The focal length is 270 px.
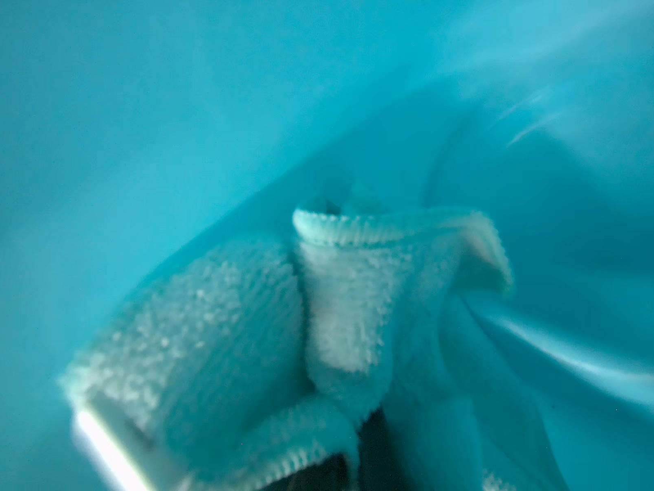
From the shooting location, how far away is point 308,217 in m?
0.07

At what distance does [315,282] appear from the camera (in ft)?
0.24

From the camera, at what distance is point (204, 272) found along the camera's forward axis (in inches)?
2.66

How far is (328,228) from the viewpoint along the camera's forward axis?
0.225 ft

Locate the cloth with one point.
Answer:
[343,305]

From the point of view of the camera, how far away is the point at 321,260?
0.233 ft

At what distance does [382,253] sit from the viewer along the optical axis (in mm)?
70

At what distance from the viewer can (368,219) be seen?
0.07m

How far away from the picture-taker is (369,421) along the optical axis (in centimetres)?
7.1
